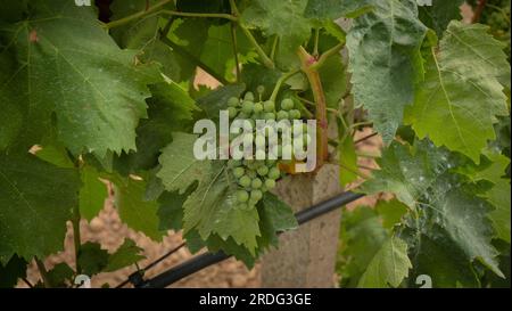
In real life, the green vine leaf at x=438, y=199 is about 0.7 ft long.
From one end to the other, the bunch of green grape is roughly 0.4 ft.
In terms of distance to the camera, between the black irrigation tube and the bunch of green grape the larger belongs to the black irrigation tube.
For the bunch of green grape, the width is 0.3 ft.
